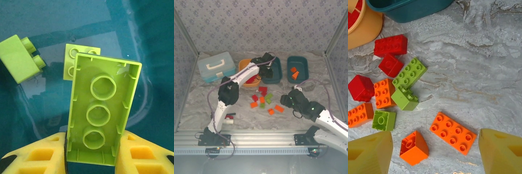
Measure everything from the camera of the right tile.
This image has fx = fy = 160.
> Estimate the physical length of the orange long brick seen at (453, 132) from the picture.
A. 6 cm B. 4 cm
A.
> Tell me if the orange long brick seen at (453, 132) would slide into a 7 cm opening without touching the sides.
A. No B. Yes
B.
